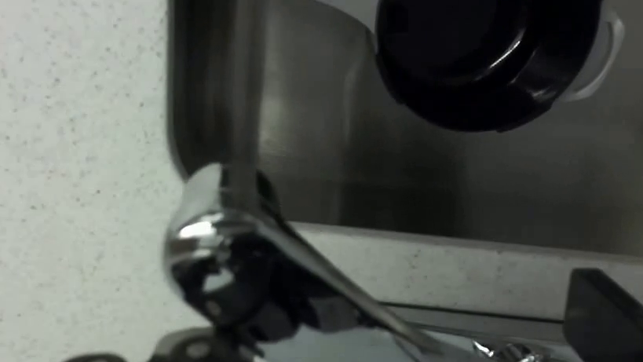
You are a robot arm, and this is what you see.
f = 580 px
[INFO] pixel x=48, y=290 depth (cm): 28
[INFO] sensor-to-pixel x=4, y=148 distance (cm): 25
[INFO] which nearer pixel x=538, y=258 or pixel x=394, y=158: pixel x=538, y=258
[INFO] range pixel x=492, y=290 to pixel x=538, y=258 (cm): 3
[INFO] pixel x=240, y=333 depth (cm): 13
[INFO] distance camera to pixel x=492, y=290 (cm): 28
